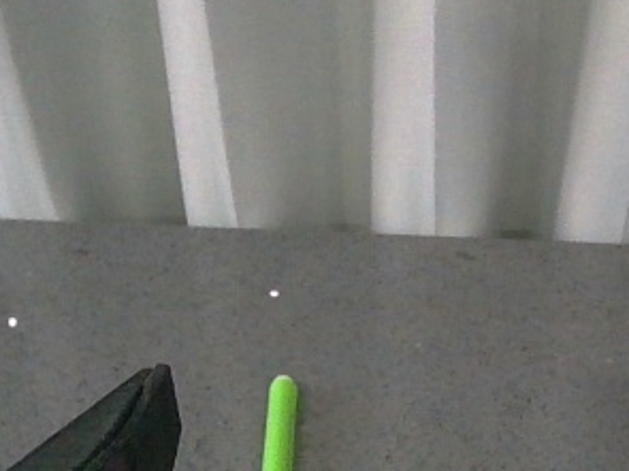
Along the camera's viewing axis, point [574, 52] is 589 millimeters out.
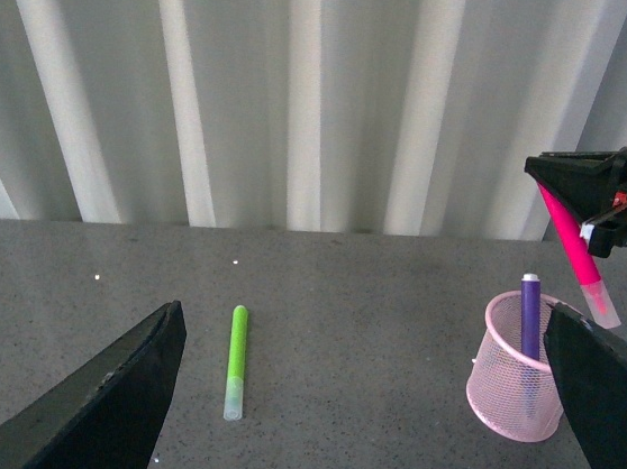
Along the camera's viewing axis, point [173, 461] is 358 millimeters out.
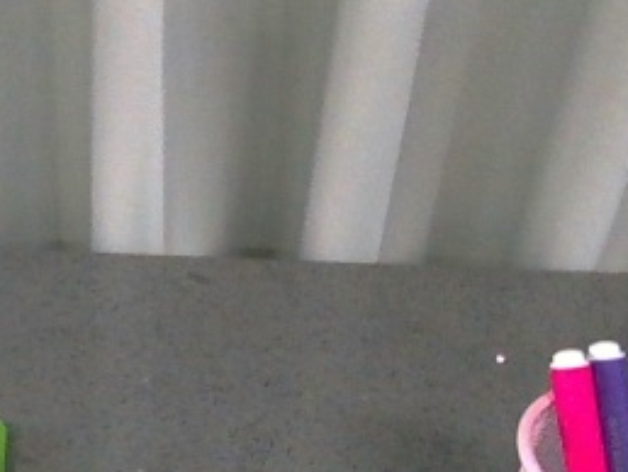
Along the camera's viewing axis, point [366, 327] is 614 millimeters out.
